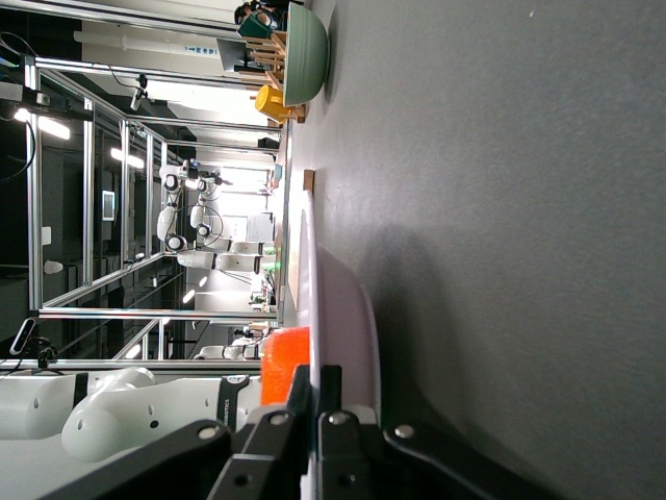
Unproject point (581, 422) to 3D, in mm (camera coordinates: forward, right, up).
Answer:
(88, 54, -38)

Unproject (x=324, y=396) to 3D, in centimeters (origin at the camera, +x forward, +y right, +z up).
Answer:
(13.6, -0.4, -4.9)

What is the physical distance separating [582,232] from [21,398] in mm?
866

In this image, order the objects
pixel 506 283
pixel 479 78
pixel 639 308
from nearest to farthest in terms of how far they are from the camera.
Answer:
pixel 639 308, pixel 506 283, pixel 479 78

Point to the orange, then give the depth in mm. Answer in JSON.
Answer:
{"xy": [284, 360], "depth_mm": 214}

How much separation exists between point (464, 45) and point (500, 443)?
0.140m

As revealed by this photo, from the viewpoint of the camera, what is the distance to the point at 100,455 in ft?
2.047

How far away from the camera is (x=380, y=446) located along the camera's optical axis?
0.112 meters

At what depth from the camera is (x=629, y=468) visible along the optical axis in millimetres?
77

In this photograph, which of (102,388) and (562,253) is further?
(102,388)

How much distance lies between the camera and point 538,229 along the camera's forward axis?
0.349 feet

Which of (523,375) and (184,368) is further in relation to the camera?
(184,368)

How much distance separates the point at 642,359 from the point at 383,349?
0.554 feet

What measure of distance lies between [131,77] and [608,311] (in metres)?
2.270

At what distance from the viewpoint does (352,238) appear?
34.3 centimetres

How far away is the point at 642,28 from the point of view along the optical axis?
7.9 centimetres

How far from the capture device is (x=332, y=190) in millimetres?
460

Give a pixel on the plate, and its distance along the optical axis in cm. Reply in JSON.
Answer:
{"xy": [348, 302], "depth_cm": 18.4}

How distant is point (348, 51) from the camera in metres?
0.401
